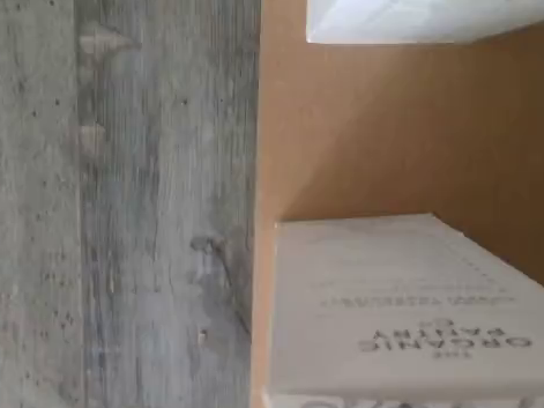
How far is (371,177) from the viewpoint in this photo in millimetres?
288

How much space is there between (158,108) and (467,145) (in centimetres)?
15.6

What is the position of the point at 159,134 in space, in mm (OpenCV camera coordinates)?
(-58, -36, 356)

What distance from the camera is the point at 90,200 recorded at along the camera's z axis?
360 millimetres

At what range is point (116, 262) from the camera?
1.199 ft

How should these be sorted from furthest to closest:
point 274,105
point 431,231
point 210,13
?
point 210,13 > point 274,105 > point 431,231

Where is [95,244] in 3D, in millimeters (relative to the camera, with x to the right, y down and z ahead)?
(-93, 21, 364)

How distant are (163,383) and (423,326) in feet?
0.87

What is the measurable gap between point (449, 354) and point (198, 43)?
26.1 centimetres

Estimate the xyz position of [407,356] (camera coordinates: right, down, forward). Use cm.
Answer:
(2.3, 2.6, 12.2)

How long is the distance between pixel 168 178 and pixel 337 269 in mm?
185

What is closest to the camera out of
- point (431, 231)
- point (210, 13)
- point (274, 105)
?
point (431, 231)

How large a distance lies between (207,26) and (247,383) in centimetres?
18.9

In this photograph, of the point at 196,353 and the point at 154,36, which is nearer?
the point at 154,36

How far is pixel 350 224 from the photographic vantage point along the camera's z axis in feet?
0.90

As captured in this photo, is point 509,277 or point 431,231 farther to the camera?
point 431,231

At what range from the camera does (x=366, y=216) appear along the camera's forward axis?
11.43 inches

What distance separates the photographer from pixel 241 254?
36.7cm

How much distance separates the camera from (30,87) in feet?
1.15

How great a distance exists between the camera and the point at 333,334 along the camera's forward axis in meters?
0.14

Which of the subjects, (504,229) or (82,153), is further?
(82,153)

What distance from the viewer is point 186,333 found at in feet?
1.22

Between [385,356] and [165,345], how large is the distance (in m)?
0.27
